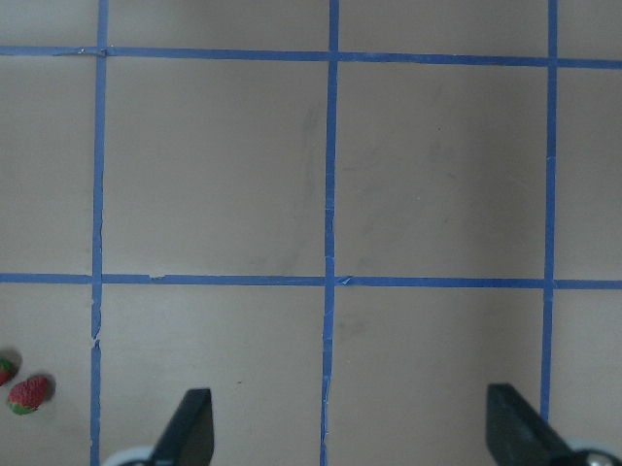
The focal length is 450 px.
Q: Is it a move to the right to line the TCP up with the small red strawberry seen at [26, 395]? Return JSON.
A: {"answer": false}
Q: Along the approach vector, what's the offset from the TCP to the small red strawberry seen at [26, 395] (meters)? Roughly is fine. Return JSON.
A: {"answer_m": 0.27}
